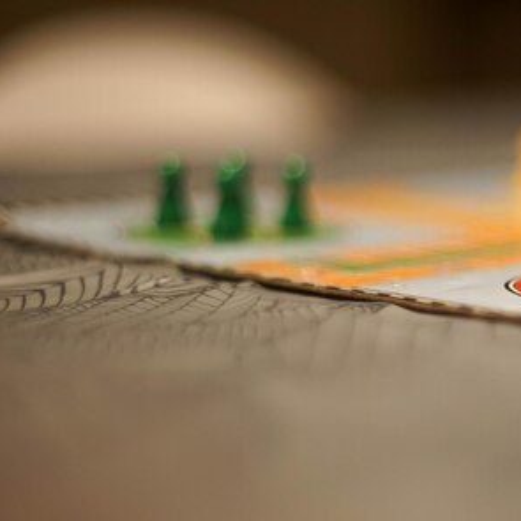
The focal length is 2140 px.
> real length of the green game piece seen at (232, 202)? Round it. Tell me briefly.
Somewhere around 1 inch.
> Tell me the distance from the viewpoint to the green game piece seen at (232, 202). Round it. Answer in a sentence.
Its depth is about 26 inches.
